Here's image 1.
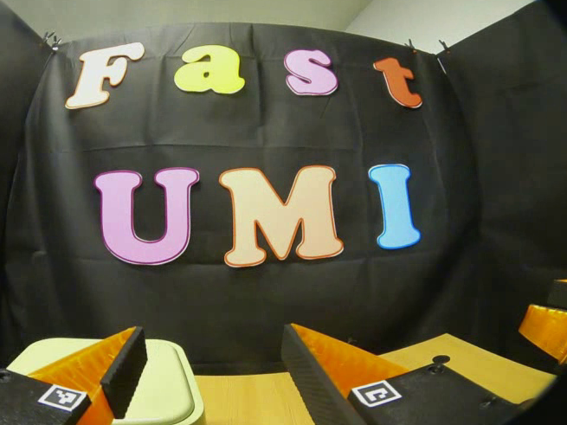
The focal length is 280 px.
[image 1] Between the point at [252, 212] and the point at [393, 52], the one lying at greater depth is the point at [393, 52].
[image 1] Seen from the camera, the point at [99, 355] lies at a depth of 92 mm.
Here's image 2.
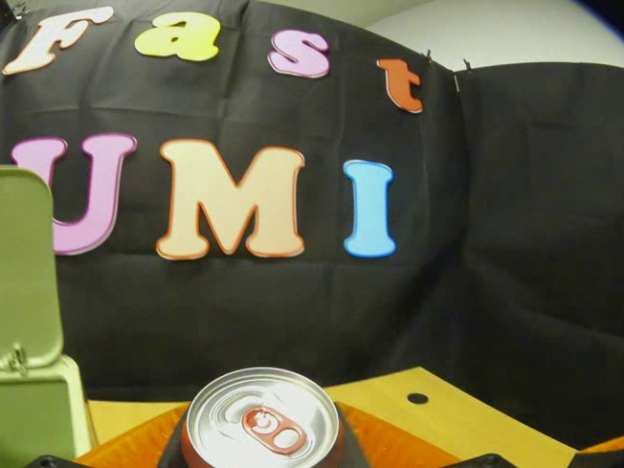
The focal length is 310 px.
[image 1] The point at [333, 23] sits 1546 mm from the camera.
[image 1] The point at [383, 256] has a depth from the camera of 747 mm.
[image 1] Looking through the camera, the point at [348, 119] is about 787 mm away.
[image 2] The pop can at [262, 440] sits 87 mm from the camera.
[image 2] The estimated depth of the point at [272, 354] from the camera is 681 mm.
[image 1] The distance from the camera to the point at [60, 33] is 647 mm.
